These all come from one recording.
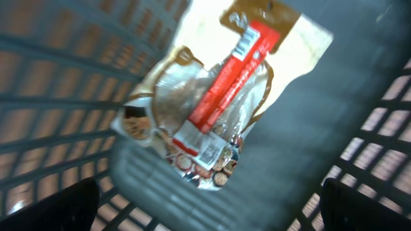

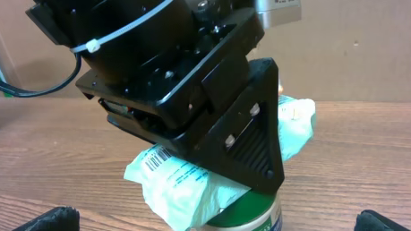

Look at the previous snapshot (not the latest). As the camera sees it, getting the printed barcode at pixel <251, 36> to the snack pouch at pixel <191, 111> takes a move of 2 in to the left, 3 in down and 1 in forward.
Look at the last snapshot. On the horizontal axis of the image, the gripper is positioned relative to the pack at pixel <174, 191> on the right.
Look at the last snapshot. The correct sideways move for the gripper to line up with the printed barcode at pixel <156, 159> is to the left.
